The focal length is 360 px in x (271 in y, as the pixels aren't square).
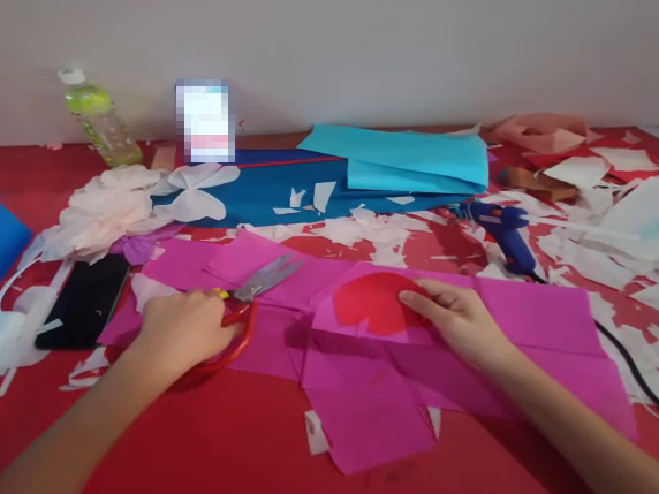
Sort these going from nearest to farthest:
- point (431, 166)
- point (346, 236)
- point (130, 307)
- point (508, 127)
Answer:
1. point (130, 307)
2. point (346, 236)
3. point (431, 166)
4. point (508, 127)

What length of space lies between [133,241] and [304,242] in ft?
0.753

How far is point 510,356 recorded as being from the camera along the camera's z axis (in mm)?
347

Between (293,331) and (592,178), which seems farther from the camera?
(592,178)

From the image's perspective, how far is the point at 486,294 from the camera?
0.461 m

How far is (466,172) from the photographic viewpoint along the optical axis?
54.8 centimetres

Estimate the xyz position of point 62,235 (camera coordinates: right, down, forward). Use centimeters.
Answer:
(-34.4, -1.7, 42.2)

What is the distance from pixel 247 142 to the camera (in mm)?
577

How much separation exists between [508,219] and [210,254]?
356 mm

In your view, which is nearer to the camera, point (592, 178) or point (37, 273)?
point (37, 273)

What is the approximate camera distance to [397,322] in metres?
0.376

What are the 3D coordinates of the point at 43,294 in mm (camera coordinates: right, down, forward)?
(-343, 78, 404)

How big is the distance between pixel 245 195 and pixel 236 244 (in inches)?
3.88

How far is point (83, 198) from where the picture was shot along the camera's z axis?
18.50 inches

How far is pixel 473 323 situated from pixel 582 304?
0.180 metres

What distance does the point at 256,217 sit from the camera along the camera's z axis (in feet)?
1.634

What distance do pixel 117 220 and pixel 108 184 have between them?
3.96 inches

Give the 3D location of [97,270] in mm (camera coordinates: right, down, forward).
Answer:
(-382, 55, 562)

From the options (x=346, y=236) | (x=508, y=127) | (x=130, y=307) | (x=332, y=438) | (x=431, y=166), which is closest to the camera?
(x=332, y=438)

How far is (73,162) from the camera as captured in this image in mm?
581

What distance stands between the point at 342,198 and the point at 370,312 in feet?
0.773

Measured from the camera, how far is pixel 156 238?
18.37 inches

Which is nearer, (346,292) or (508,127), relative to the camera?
(346,292)
